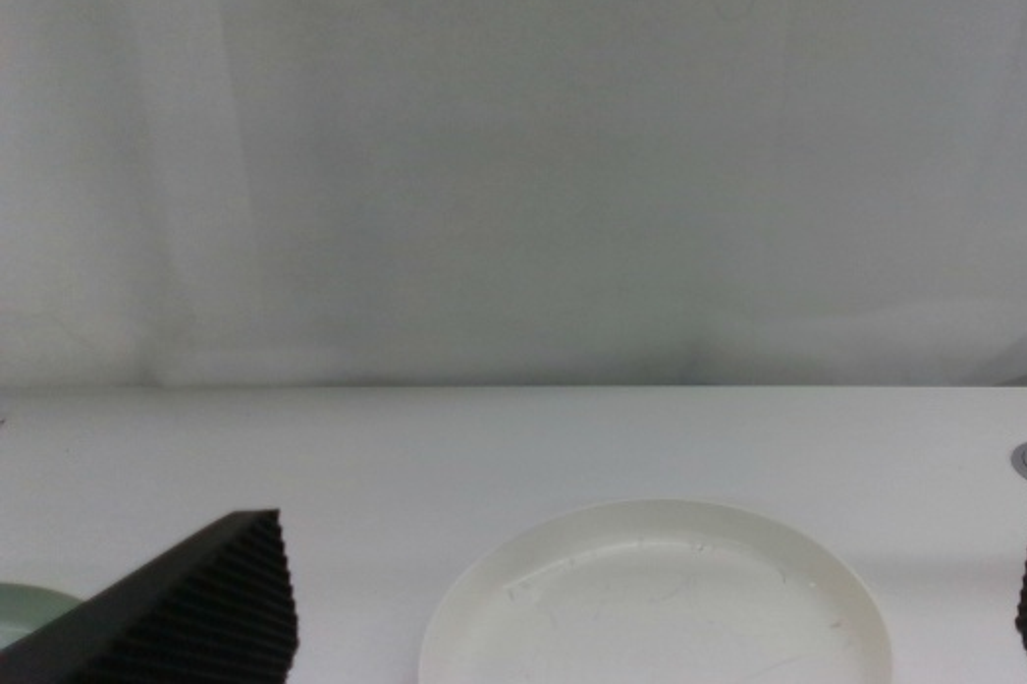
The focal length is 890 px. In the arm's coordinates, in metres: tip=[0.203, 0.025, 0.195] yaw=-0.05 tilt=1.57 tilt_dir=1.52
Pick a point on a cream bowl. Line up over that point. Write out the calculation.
Cream bowl: pixel (588, 606)
Spot straight below the gripper: below the picture
Offset right in the picture: about -0.028 m
Offset up in the picture: about 0.226 m
Picture right, in the arm's axes = (cos(yaw), sin(yaw)) = (cos(-0.05), sin(-0.05)) = (0.999, -0.050)
Picture up, in the arm's axes = (-sin(yaw), cos(yaw)) = (0.050, 0.999)
Move = offset right * picture right + offset up * picture up = -0.028 * (0.999, -0.050) + 0.226 * (0.050, 0.999) = (-0.017, 0.227) m
Goal = tip + move = (0.203, 0.025) + (-0.017, 0.227) = (0.186, 0.252) m
Length of the move = sqrt((-0.017)^2 + 0.227^2) = 0.228 m
Already lined up (within 0.02 m)? 0.228 >= 0.02, so no
